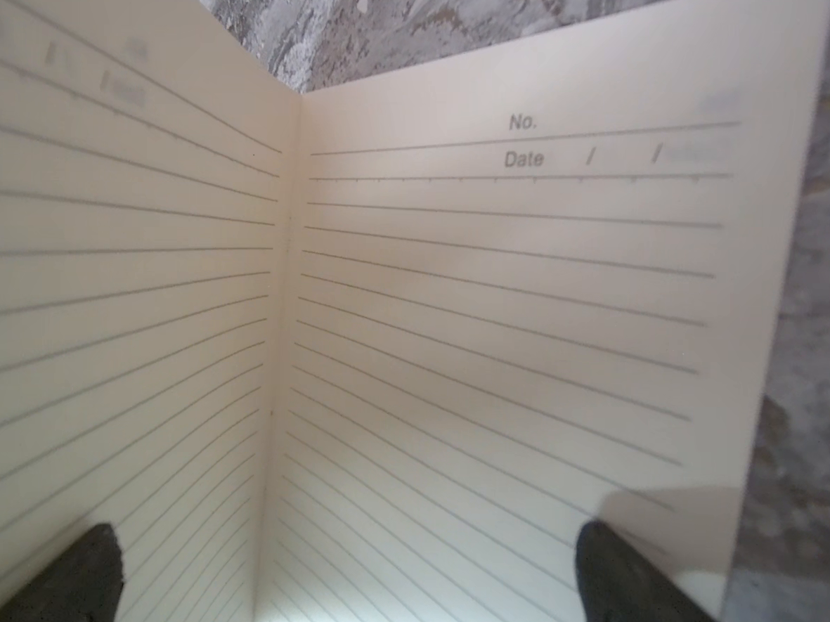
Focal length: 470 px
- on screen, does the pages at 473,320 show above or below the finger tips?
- Above.
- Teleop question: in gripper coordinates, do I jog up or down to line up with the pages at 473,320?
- Up.
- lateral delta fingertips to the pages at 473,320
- 2.8 centimetres to the right.
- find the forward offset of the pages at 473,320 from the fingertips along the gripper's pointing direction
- Roughly 3.7 centimetres.
